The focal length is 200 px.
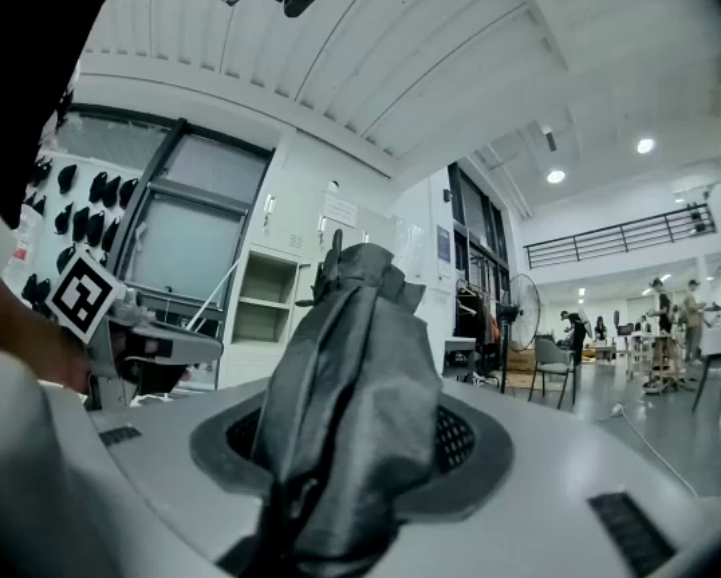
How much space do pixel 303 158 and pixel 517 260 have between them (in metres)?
5.598

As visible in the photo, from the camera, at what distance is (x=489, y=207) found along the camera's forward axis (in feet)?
15.145

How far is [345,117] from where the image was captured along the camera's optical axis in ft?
4.905

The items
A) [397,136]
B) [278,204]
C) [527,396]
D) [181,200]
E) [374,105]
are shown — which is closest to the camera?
[278,204]

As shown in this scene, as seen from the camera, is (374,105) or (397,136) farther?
(397,136)

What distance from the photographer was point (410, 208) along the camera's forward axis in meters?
2.201

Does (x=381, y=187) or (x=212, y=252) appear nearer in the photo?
(x=212, y=252)

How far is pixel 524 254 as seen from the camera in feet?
15.828

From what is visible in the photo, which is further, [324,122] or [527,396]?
[527,396]

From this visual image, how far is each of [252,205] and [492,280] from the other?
15.488 ft

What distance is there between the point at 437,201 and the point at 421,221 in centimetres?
58.8

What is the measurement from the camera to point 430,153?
1.623 metres

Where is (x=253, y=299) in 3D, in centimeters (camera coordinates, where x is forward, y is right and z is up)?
(87.6, -49.5, -5.4)

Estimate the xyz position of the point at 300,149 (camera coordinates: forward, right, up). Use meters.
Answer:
(1.485, -0.513, 1.203)

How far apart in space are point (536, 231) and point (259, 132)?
669.9 cm

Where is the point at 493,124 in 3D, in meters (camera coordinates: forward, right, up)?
(1.106, 1.033, 1.238)

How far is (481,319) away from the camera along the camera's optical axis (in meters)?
2.306

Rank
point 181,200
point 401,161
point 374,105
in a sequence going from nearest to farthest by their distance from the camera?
1. point 181,200
2. point 374,105
3. point 401,161

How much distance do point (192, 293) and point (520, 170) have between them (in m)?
6.381

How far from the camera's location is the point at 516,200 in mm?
4715

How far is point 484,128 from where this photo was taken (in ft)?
3.847

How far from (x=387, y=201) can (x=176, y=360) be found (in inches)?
84.15

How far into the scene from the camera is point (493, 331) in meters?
2.523
